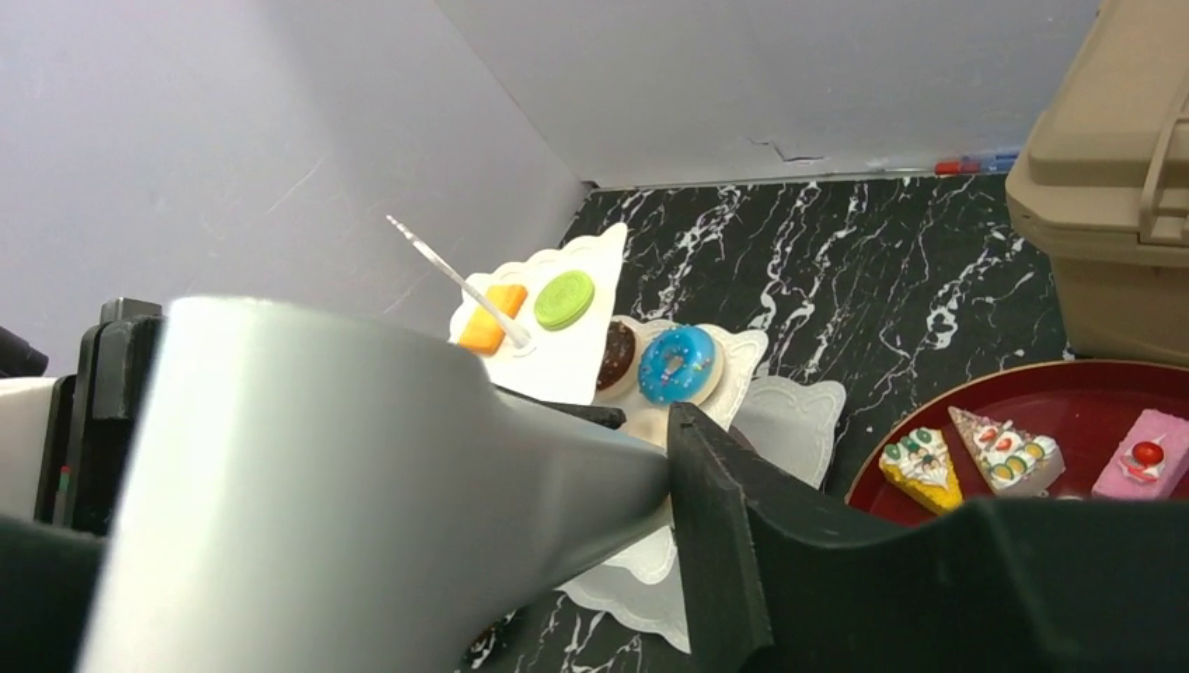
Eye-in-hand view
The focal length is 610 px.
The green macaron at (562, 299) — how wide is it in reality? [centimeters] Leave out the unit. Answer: 4.4
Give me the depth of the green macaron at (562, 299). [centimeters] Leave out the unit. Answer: 39.3
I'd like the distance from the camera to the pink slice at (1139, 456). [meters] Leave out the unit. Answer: 0.354
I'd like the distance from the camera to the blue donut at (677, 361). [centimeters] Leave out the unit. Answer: 44.8
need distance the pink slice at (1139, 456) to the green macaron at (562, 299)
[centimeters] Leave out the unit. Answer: 35.7
